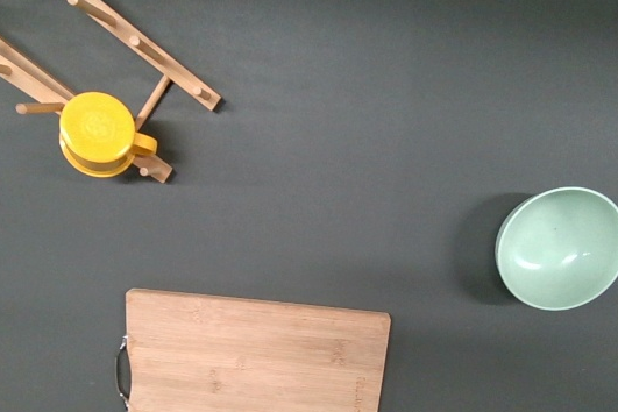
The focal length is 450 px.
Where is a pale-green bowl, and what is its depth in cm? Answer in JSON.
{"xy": [562, 246], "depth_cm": 51.4}
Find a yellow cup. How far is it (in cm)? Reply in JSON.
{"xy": [100, 133], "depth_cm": 42.5}
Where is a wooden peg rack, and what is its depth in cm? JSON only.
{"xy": [158, 61], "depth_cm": 46.4}
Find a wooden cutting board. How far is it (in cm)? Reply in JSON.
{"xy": [256, 379], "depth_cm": 57.8}
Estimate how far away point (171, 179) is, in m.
0.54
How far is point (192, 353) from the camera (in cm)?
57.5
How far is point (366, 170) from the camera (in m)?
0.52
